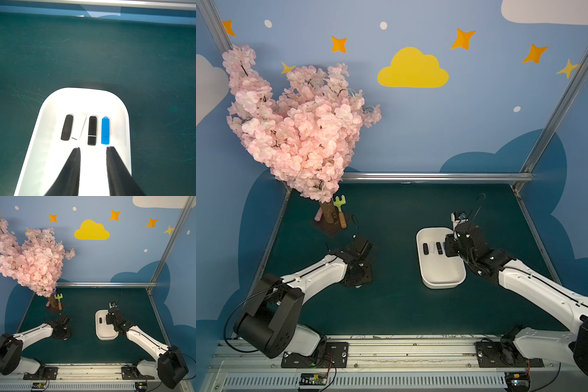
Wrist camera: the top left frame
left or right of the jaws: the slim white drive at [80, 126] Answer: left
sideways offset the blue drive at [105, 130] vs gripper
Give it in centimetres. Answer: right 3.2
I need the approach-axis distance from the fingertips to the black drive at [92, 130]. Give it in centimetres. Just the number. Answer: 12.5
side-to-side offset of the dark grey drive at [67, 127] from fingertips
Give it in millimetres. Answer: left 55
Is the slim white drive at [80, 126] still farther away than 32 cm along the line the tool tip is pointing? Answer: nope
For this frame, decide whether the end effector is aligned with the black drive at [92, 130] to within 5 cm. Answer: nope
